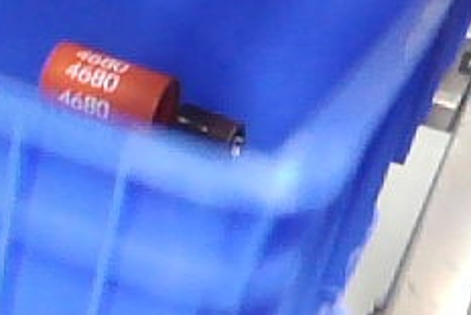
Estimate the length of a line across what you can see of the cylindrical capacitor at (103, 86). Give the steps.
Actual size ≈ 7.6 cm
Edges: (46, 66), (174, 111)
Size in pixels = √((174 − 46)² + (111 − 66)²) = 136 px
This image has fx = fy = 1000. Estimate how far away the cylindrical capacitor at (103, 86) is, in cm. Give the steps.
Depth = focal length × actual size ÷ size in pixels = 1000 × 7.6 ÷ 136 = 55.9 cm
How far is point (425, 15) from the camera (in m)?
0.40
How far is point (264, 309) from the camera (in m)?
0.25
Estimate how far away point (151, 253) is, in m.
0.23
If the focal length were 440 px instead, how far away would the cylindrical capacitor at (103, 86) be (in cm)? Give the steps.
Depth = focal length × actual size ÷ size in pixels = 440 × 7.6 ÷ 136 = 24.6 cm
